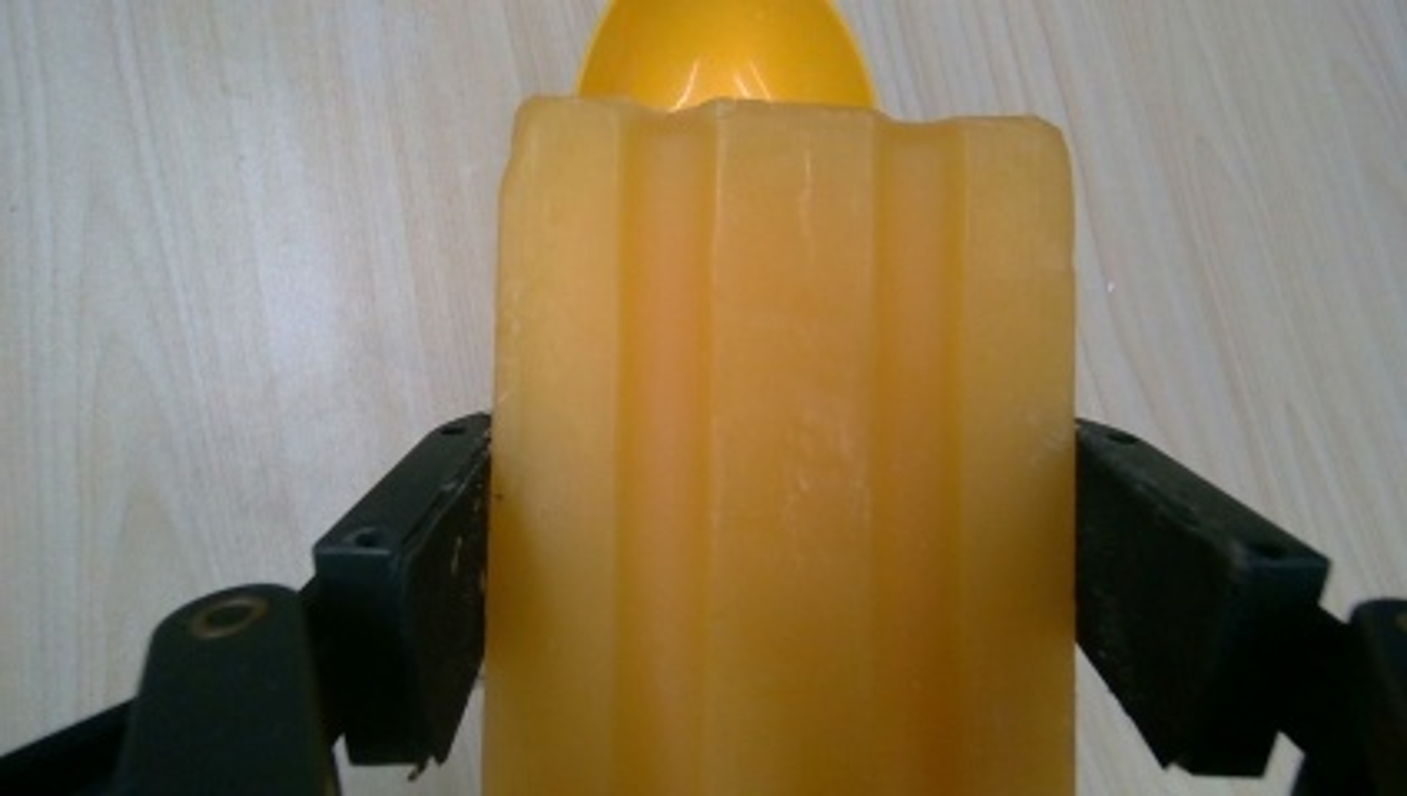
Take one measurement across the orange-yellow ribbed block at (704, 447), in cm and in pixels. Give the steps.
Actual size ≈ 6.6 cm
Edges: (496, 447), (1070, 447)
Size in the image = 1070 - 496 = 574 px
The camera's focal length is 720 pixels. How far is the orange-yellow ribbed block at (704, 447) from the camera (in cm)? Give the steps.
Distance = focal length * actual size / size in the image = 720 * 6.6 / 574 = 8.3 cm
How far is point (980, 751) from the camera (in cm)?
7.9
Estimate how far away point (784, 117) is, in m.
0.081
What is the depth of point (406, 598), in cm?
6.5
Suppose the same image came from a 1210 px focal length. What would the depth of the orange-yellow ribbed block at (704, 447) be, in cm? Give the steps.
Distance = focal length * actual size / size in the image = 1210 * 6.6 / 574 = 13.9 cm
